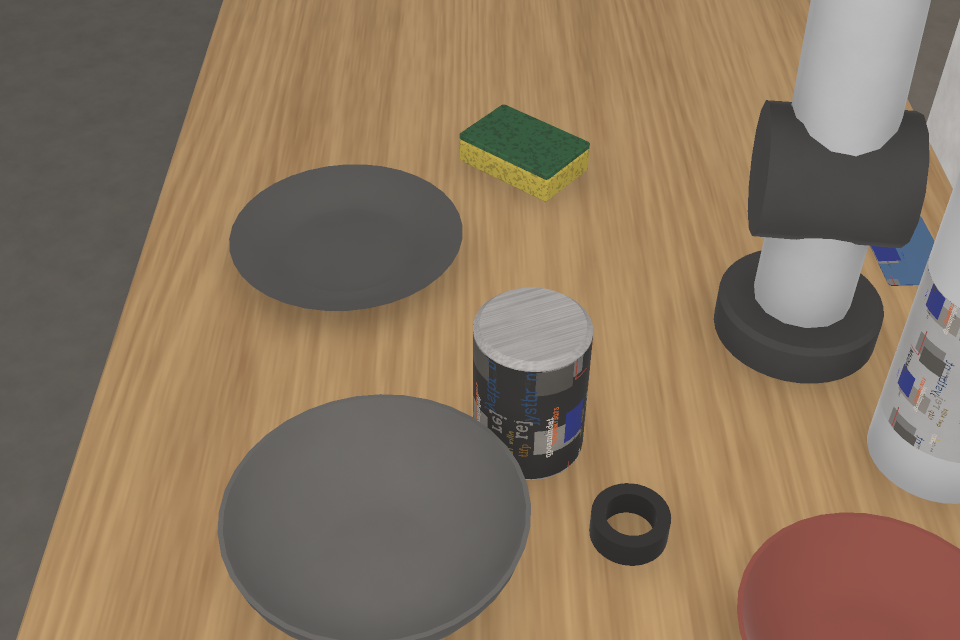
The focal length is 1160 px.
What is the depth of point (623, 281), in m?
0.904
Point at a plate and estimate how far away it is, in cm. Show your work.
Location: (346, 237)
Edge pixels: (230, 237), (462, 237)
Size in pixels = 462 - 230 = 232 px
True size: about 18.3 cm
Distance = focal length * true size / size in pixels = 1160 * 18.3 / 232 = 91.5 cm
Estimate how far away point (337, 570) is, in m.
0.702
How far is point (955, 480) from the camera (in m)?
0.730
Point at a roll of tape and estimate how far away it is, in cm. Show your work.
Location: (623, 543)
Edge pixels: (622, 564), (636, 484)
Size in pixels = sqrt((636 - 622)^2 + (564 - 484)^2) = 81 px
True size: about 5.3 cm
Distance = focal length * true size / size in pixels = 1160 * 5.3 / 81 = 75.9 cm
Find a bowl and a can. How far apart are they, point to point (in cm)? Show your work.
Bowl: at (374, 520), depth: about 73.0 cm
Can: at (533, 376), depth: about 68.8 cm
Difference in the image plane: about 13.5 cm
Depth difference = 73.0 - 68.8 = 4.2 cm
Straight-line distance = sqrt(difference in the image plane^2 + depth difference^2) = sqrt(13.5^2 + 4.2^2) = 14.1 cm
